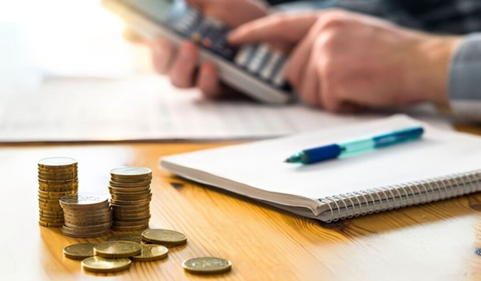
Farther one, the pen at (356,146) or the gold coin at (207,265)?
the pen
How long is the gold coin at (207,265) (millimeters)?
Maybe 26 millimeters.
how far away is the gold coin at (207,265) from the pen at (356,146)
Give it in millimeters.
I'd say 207 millimeters.
